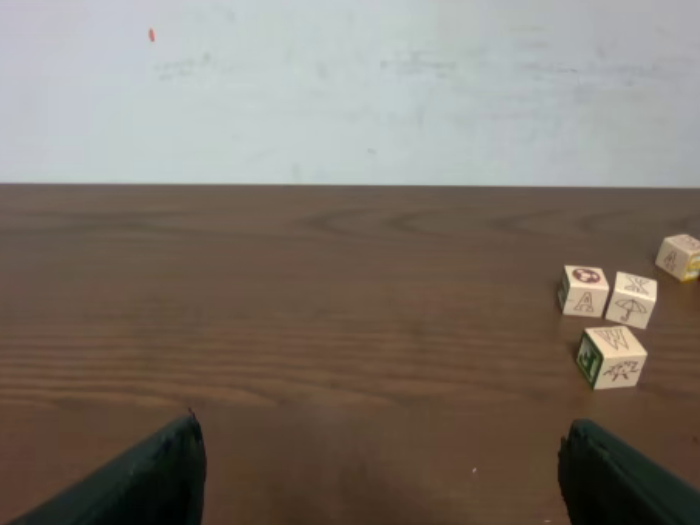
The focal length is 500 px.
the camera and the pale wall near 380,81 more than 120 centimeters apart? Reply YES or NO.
NO
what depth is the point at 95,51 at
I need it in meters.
Approximately 0.537 meters.
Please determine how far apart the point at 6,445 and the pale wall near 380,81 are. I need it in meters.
That's roughly 0.450 meters.
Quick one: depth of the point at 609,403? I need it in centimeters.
It's 30.9 centimeters away.
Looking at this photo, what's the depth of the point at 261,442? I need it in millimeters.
About 291 millimeters from the camera.
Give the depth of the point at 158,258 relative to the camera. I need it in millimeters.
466 millimeters, roughly.
